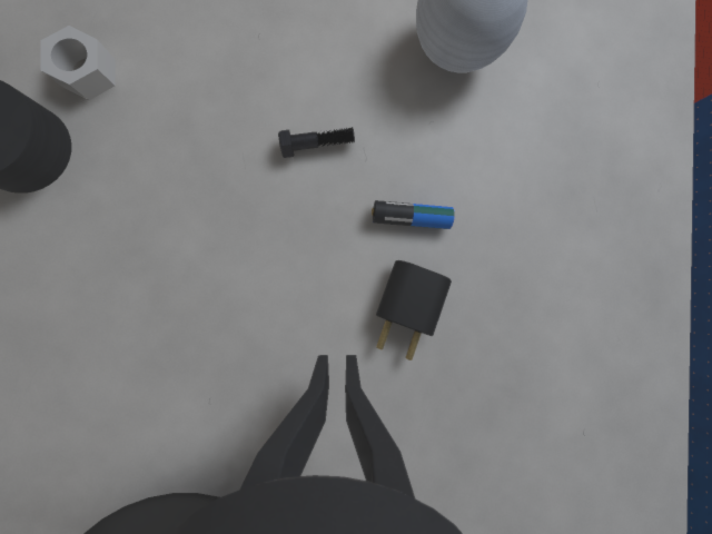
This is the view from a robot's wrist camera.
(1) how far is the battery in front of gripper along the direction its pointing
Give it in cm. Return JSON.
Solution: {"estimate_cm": 5.8}
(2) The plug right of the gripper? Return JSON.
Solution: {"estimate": true}
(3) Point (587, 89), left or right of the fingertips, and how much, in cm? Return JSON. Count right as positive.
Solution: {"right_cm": 17.4}
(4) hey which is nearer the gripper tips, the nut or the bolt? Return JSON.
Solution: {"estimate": "bolt"}
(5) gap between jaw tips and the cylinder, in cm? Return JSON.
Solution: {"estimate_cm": 20.8}
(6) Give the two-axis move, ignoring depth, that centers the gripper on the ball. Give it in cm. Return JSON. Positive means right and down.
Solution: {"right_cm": 7.1, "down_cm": -17.1}
